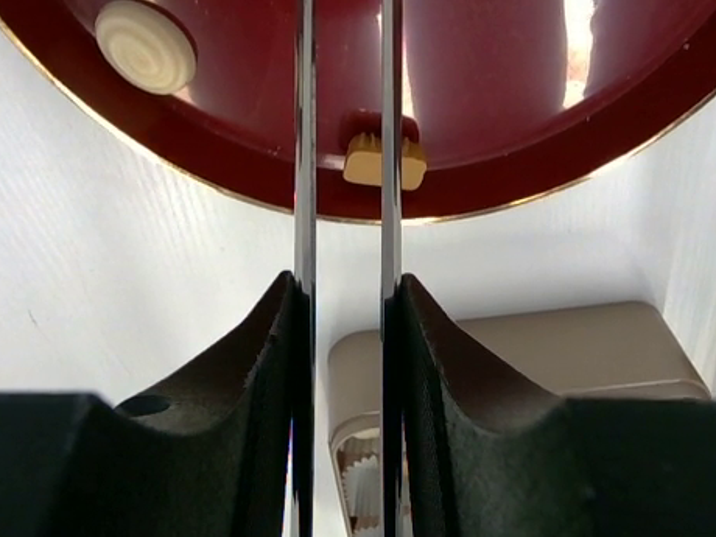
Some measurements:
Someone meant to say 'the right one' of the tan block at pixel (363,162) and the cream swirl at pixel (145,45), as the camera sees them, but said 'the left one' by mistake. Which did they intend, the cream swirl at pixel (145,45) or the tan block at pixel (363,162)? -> The tan block.
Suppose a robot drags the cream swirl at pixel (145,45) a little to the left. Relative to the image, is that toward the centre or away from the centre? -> Away from the centre.
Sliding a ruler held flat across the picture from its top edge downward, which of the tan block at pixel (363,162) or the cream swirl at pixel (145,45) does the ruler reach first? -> The cream swirl.
